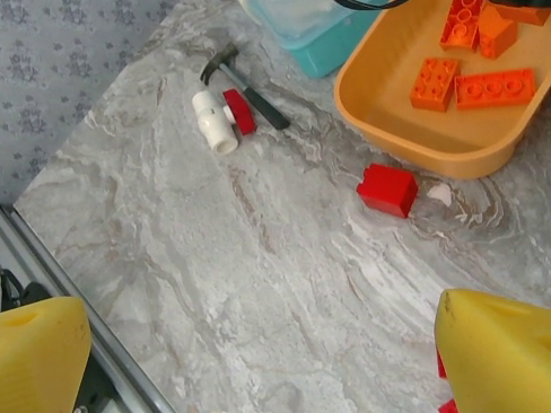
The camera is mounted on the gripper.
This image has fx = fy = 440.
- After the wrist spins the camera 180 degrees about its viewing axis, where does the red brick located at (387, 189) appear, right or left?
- Left.
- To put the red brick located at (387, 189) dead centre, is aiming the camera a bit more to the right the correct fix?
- Yes.
